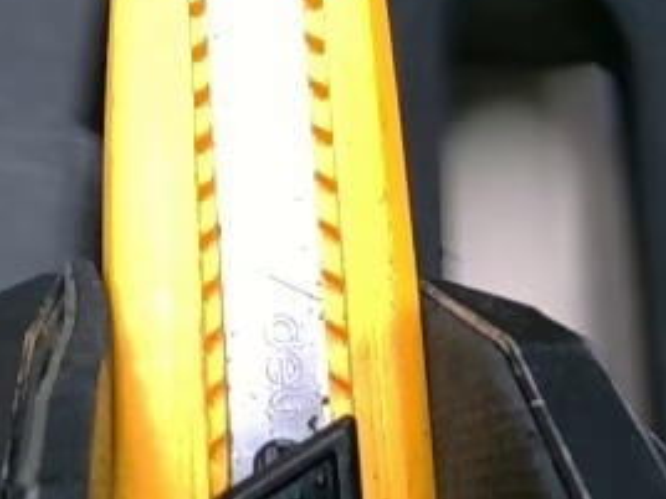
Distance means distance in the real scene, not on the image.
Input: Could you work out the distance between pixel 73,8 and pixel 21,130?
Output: 2.0 cm
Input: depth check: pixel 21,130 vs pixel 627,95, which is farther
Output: pixel 627,95
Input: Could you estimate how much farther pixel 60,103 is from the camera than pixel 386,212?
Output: 2.7 cm
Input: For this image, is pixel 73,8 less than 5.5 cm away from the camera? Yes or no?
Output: no
